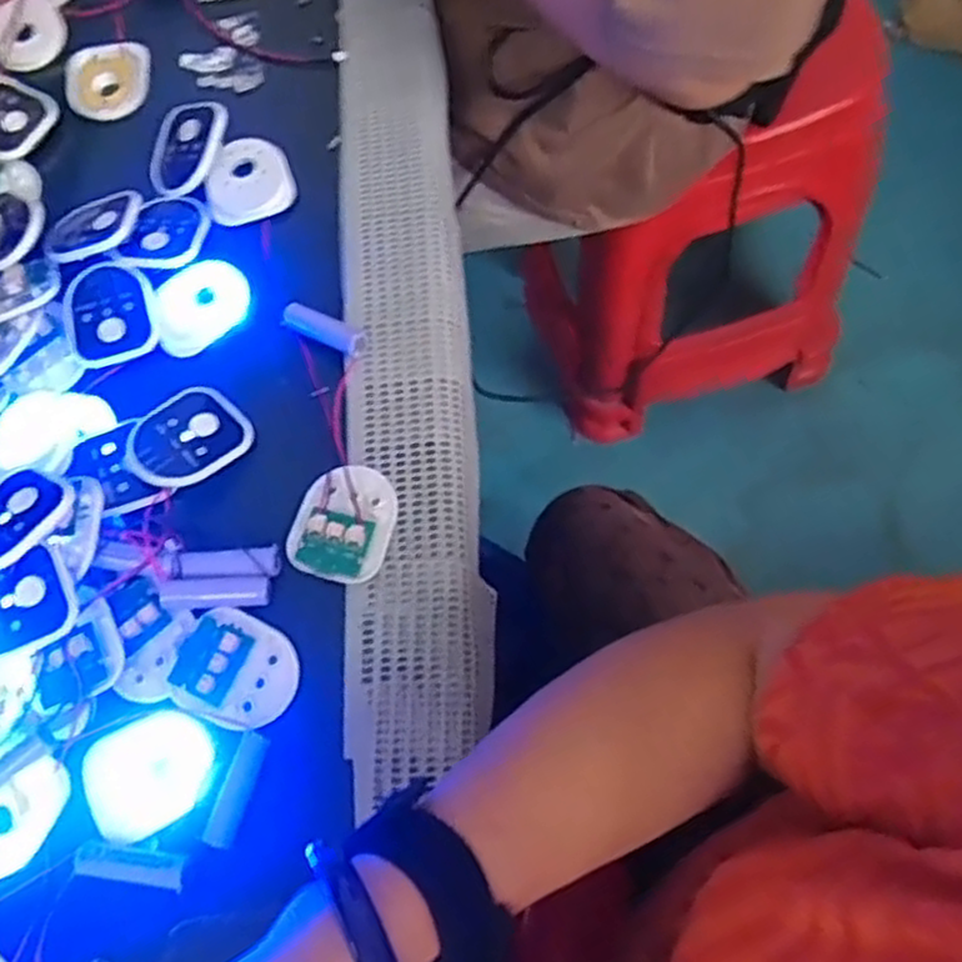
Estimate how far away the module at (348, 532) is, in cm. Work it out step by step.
Edges: (364, 466), (324, 580)
Actual span ≈ 6.0 cm
Span in the image = √((364 - 324)² + (580 - 466)²) = 121 px
Focal length ≈ 840 px
Depth = focal length × actual span / span in the image = 840 × 6.0 / 121 = 41.7 cm
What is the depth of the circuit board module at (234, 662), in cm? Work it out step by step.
Edges: (180, 644), (293, 700)
Actual span ≈ 5.9 cm
Span in the image = √((293 - 180)² + (700 - 644)²) = 126 px
Depth = focal length × actual span / span in the image = 840 × 5.9 / 126 = 39.3 cm
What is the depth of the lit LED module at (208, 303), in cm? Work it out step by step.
Edges: (203, 260), (203, 351)
Actual span ≈ 5.1 cm
Span in the image = 351 - 260 = 91 px
Depth = focal length × actual span / span in the image = 840 × 5.1 / 91 = 47.1 cm
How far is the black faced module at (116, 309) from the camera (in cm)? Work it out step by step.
Edges: (103, 262), (103, 368)
Actual span ≈ 5.9 cm
Span in the image = 368 - 262 = 106 px
Depth = focal length × actual span / span in the image = 840 × 5.9 / 106 = 46.8 cm
